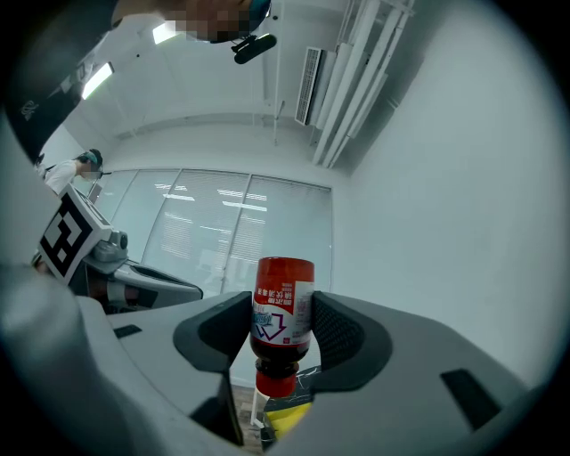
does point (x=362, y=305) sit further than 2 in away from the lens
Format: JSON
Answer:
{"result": true}
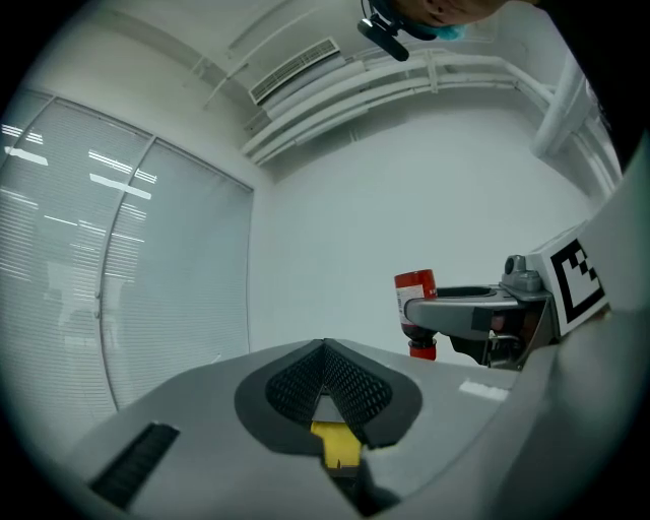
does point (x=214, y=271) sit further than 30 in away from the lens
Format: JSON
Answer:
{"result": true}
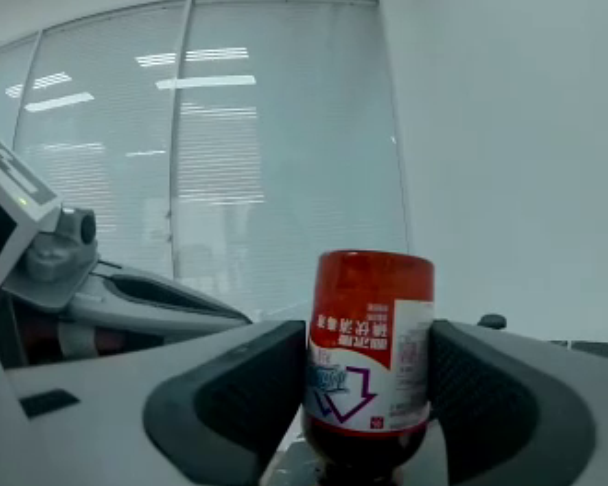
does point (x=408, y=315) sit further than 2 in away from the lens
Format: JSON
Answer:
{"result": true}
